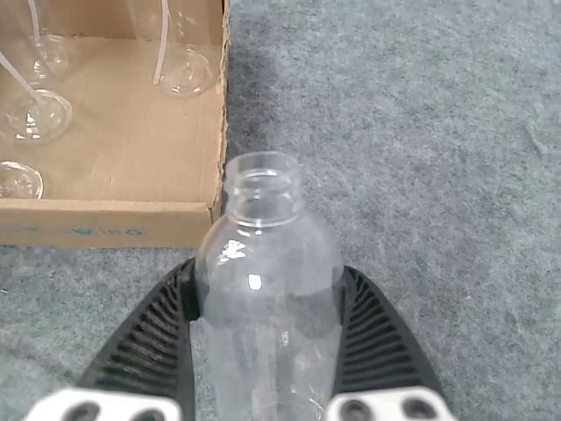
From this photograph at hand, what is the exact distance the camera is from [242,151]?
0.250m

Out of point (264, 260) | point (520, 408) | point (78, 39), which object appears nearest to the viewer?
point (264, 260)

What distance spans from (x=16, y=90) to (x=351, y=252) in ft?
0.776

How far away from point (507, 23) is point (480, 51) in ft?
0.144

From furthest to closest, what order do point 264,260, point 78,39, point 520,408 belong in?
point 78,39
point 520,408
point 264,260

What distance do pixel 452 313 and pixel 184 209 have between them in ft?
0.505

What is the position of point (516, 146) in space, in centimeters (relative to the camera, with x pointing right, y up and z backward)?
(15.4, 4.5, -27.0)

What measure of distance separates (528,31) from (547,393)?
0.888ft

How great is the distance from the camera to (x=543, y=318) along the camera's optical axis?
8.72 inches

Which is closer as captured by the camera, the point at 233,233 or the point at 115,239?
the point at 233,233

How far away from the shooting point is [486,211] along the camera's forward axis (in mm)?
247

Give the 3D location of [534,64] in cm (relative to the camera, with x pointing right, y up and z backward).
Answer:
(18.8, 11.3, -30.3)

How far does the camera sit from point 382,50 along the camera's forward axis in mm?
296

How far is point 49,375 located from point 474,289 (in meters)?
0.226

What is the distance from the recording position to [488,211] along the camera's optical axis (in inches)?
9.72

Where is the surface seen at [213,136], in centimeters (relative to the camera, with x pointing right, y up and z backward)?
(-4.9, 4.9, -25.6)

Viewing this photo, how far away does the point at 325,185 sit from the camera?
0.245 m

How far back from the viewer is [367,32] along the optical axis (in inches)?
11.90

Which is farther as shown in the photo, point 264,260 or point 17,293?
point 17,293

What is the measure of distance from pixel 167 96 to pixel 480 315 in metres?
0.232

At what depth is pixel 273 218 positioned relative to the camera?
122 millimetres

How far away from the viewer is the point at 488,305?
222 mm
